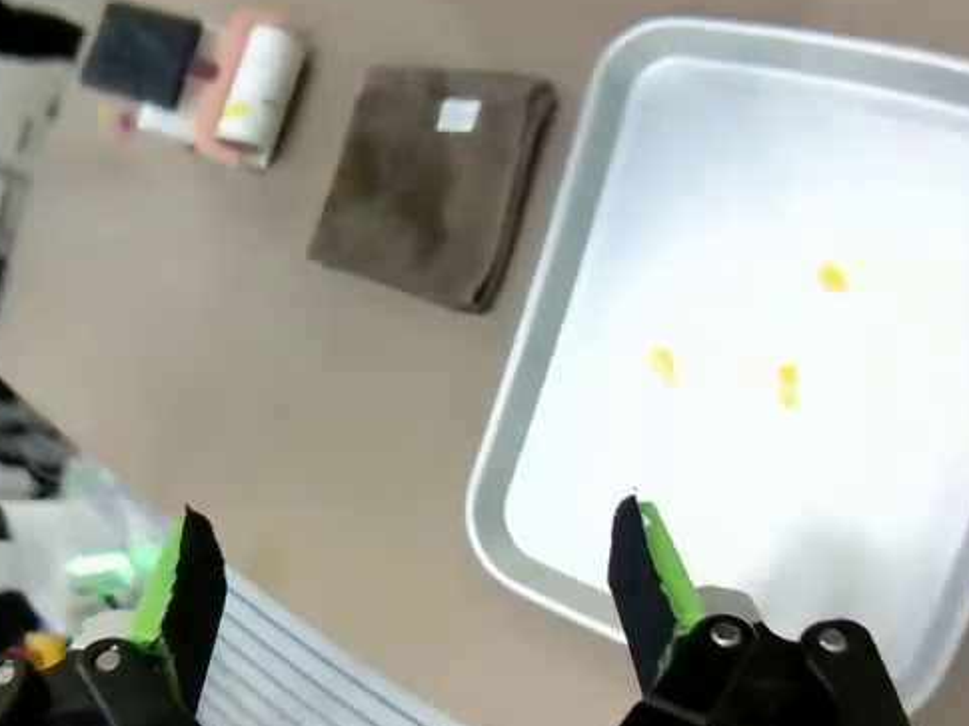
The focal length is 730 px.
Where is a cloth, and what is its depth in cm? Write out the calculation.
Location: (432, 183)
Edge pixels: (398, 291), (469, 70)
Size in pixels = sqrt((469 - 398)^2 + (291 - 70)^2) = 232 px
Real size ≈ 16.7 cm
Distance from the camera = focal length * real size / size in pixels = 730 * 16.7 / 232 = 52.5 cm
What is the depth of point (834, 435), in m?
0.34
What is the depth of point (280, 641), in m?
0.71
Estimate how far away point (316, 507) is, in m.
0.53
